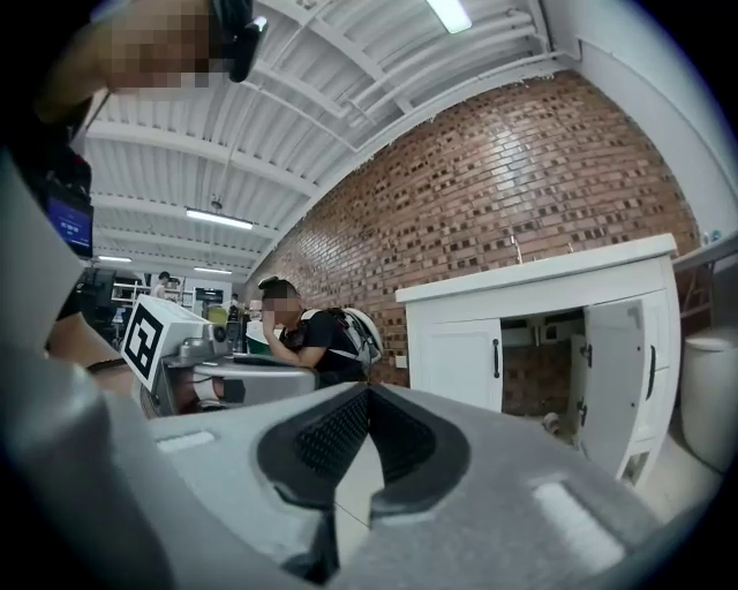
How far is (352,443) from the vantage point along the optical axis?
0.080 meters

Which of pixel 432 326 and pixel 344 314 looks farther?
pixel 344 314

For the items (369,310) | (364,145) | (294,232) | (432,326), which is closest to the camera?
(432,326)

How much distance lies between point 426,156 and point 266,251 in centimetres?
389.4

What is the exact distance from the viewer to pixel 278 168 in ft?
6.599

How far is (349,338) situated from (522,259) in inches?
41.94

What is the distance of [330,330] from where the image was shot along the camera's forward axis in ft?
2.923

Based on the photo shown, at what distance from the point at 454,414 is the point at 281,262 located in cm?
340.2

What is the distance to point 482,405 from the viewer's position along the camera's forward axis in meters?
0.463

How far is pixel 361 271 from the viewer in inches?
61.55

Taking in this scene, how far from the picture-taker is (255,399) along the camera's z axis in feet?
0.373

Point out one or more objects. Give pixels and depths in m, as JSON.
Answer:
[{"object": "white wooden sink cabinet", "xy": [532, 282], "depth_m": 0.408}]

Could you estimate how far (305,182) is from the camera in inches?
92.99

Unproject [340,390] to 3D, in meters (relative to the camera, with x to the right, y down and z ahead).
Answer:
(-0.018, 0.059, 0.098)

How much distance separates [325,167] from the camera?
2.231 meters

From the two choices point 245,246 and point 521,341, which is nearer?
point 521,341

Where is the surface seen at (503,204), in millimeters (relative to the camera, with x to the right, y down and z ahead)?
(813, -551, 841)

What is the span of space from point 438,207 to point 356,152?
1.390 m
